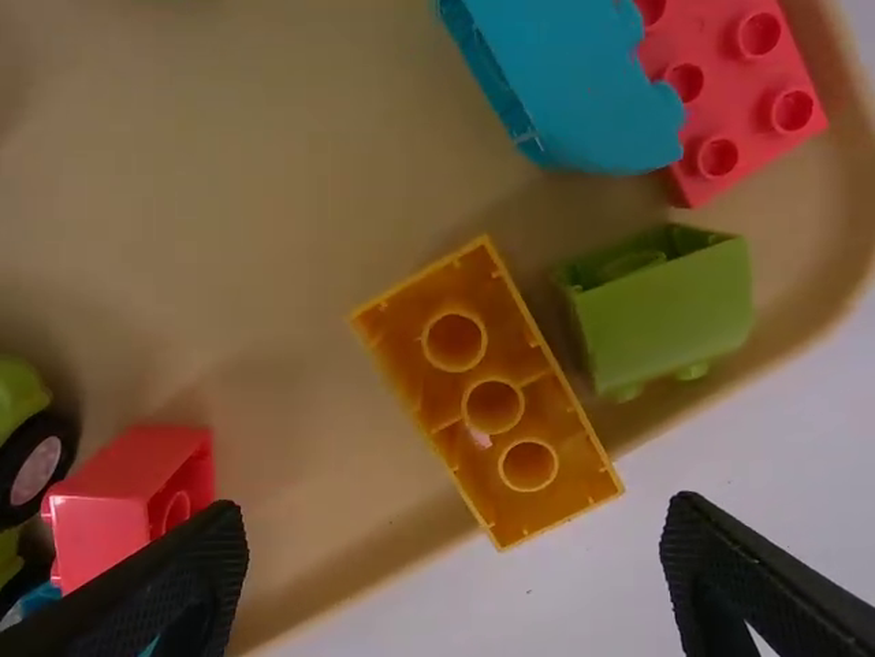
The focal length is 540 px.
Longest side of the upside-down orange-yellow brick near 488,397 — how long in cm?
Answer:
6.4 cm
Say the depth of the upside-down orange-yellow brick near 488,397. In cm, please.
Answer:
11.6 cm
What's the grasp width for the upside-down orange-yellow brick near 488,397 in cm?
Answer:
3.2 cm
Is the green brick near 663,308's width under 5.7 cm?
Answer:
yes
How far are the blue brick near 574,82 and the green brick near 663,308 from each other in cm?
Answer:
4.3 cm
